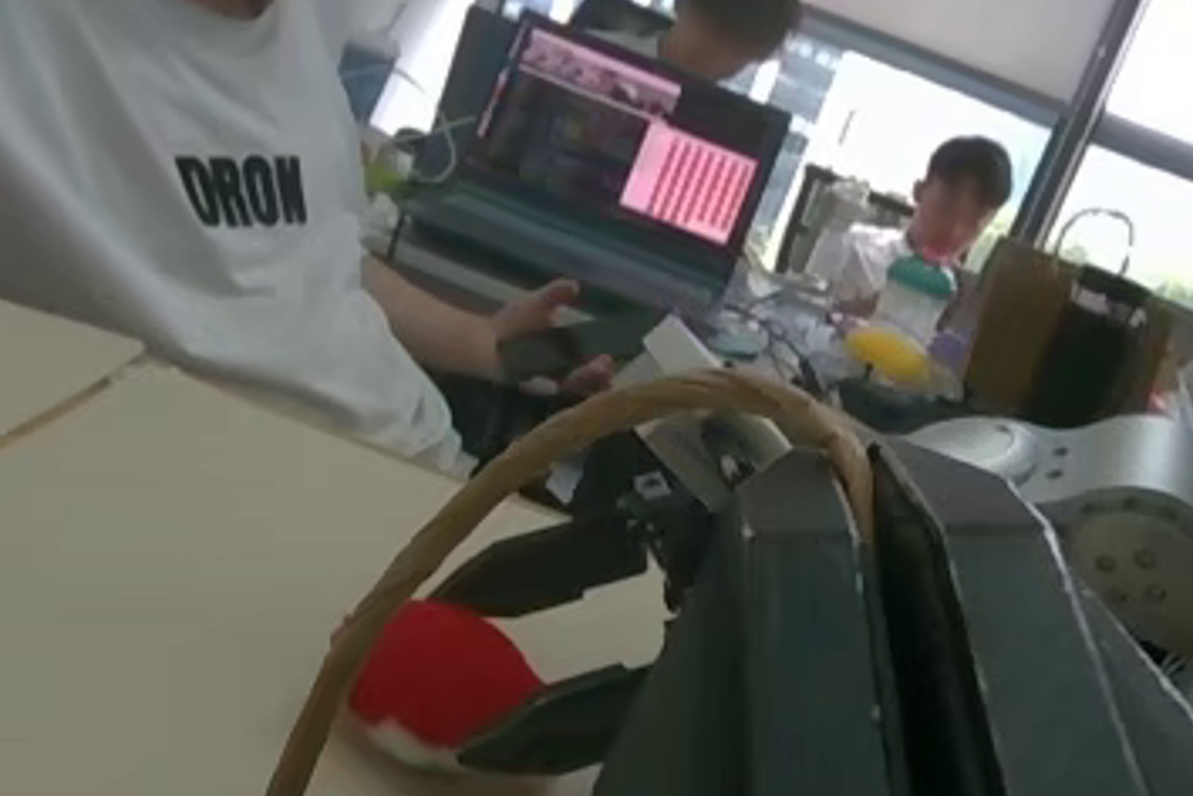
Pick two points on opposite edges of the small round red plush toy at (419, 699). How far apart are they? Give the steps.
True size: about 5.3 cm
Opposite edges: (375, 743), (494, 629)
Size in the image = sqrt((494 - 375)^2 + (743 - 629)^2) = 165 px
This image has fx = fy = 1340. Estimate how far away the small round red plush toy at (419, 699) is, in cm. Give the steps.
Depth = focal length * true size / size in the image = 1340 * 5.3 / 165 = 43.0 cm
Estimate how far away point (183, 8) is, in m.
0.892
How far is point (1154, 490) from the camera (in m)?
0.370
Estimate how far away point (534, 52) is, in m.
1.446
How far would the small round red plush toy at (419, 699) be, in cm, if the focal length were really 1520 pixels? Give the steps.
Depth = focal length * true size / size in the image = 1520 * 5.3 / 165 = 48.8 cm
